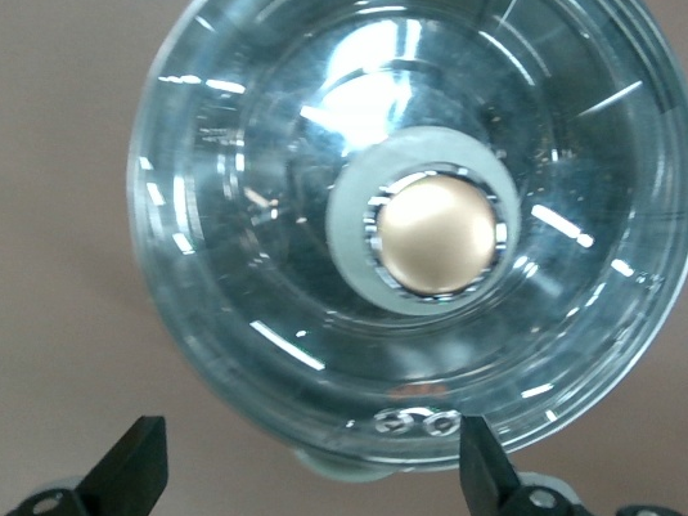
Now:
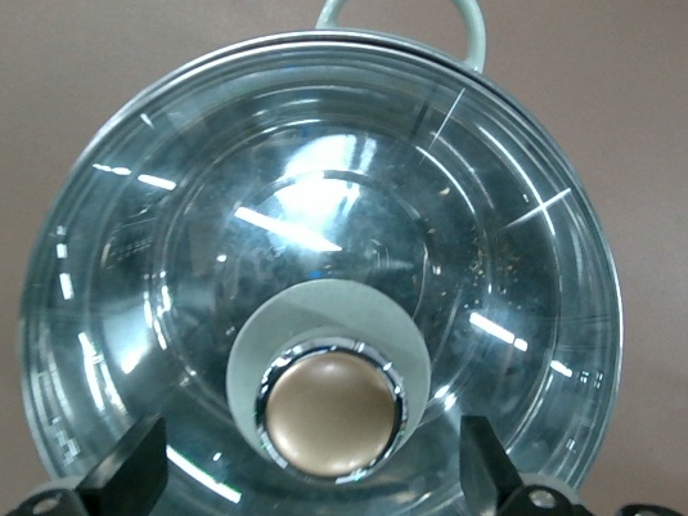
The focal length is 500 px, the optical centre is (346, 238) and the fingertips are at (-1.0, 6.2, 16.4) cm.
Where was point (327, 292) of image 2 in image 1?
[419, 136]
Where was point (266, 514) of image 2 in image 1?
[351, 375]
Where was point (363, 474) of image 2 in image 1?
[471, 290]
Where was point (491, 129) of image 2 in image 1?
out of view
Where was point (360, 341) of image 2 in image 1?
[459, 168]
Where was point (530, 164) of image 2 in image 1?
[618, 34]
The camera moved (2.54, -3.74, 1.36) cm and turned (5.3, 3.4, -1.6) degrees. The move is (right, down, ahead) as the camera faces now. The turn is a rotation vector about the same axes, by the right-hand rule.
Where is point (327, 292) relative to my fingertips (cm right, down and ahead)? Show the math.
Same point in image 1: (419, 136)
Lens distortion: small
Without the rotation = (419, 136) rotated by (-5.3, -3.4, 1.6) degrees = (390, 186)
Disparity in y = 186 − 292 = -106 px
Pixels from centre = 186 − 238 = -52 px
Depth = (focal length × move down − pixels from centre × move ahead) ÷ disparity = (500 × (-3.74) − (-52) × 1.36) ÷ (-106) = (-1870 − (-70.72)) ÷ (-106) = -1799.28 ÷ (-106) = 17.0 cm
Right of the camera = (x − centre x) × depth ÷ focal length = (327 − 346) × 17.0 ÷ 500 = -0.6 cm
Down from the camera = (y − centre y) × depth ÷ focal length = (292 − 238) × 17.0 ÷ 500 = 1.8 cm
Offset = (right, down, depth) − fingertips = (-0.6, 1.8, 17.0) − (-1.0, 6.2, 16.4) = (0.4, -4.4, 0.6) cm
Between the fingers? no
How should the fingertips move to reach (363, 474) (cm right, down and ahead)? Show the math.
Same point in image 1: (471, 290)
Lens distortion: small
Without the rotation = (471, 290) rotated by (-5.3, -3.4, 1.6) degrees = (439, 339)
Disparity in y = 339 − 474 = -135 px
Pixels from centre = 339 − 238 = 101 px
Depth = (focal length × move down − pixels from centre × move ahead) ÷ disparity = (500 × (-3.74) − 101 × 1.36) ÷ (-135) = (-1870 − 137.36) ÷ (-135) = -2007.36 ÷ (-135) = 14.9 cm
Right of the camera = (x − centre x) × depth ÷ focal length = (363 − 346) × 14.9 ÷ 500 = 0.5 cm
Down from the camera = (y − centre y) × depth ÷ focal length = (474 − 238) × 14.9 ÷ 500 = 7.0 cm
Offset = (right, down, depth) − fingertips = (0.5, 7.0, 14.9) − (-1.0, 6.2, 16.4) = (1.5, 0.8, -1.5) cm
Between the fingers? yes
